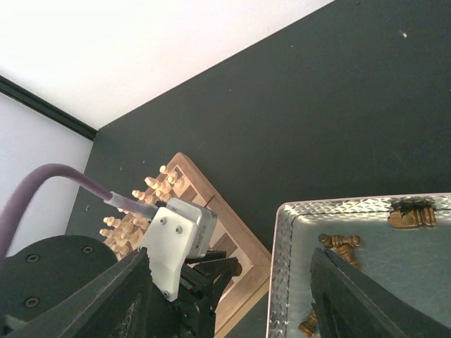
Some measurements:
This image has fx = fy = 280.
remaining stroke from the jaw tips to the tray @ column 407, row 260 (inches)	5.0
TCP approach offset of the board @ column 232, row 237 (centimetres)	21.6
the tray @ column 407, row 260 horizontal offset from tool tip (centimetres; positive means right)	+17.2
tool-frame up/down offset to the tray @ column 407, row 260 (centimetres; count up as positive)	-12.1
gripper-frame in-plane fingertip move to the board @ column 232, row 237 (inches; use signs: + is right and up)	(+0.3, -6.6)
